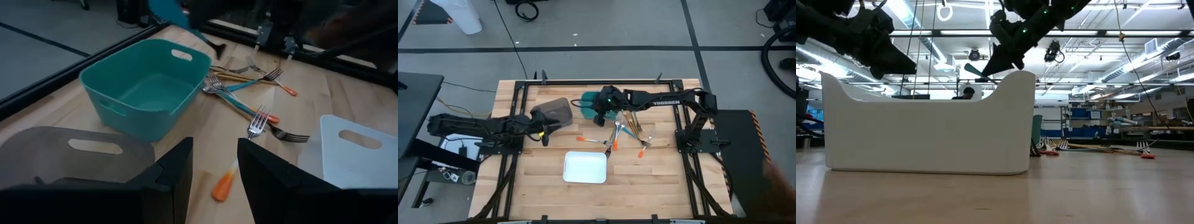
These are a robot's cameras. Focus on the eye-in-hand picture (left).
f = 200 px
(1) What distance separates the teal bin near (x=146, y=88) from the surface at (x=69, y=86)? A rough figure will do.
Solution: 14 cm.
(2) What distance separates the surface at (x=62, y=107) from the surface at (x=157, y=64)? A rough figure will do.
Solution: 20 cm.
(3) What distance separates the surface at (x=275, y=167) from the surface at (x=48, y=176)? A rough figure will do.
Solution: 27 cm.
(4) What distance separates the surface at (x=38, y=33) from the surface at (x=159, y=115)? A rough figure will do.
Solution: 287 cm.
(5) Is the surface at (x=62, y=107) more remote from the camera than the teal bin near (x=146, y=88)?
Solution: Nope.
(6) Please identify which of the surface at (x=157, y=64) and the surface at (x=38, y=33) is nearest the camera.
Solution: The surface at (x=157, y=64).
